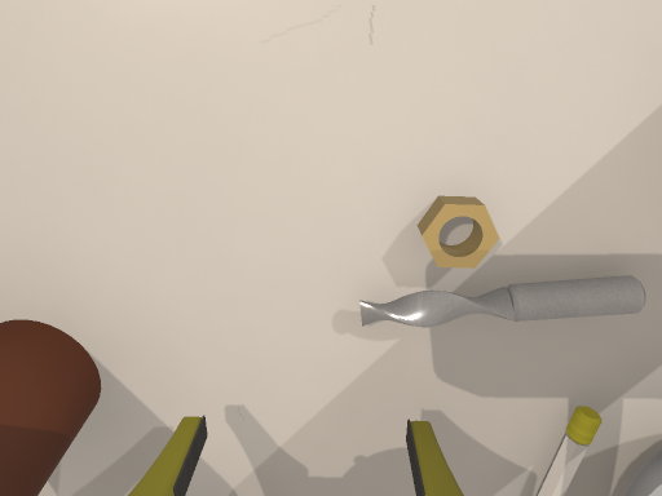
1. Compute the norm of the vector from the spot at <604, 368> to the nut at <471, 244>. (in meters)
Looks like 0.071 meters.
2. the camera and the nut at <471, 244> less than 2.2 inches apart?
nope
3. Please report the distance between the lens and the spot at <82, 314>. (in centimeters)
Its depth is about 14.9 centimeters.
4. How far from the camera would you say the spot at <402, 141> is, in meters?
Somewhere near 0.123 meters.
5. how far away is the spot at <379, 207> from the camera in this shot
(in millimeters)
The camera is 130 millimeters from the spot at <379, 207>.
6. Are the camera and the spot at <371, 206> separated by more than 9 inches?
nope
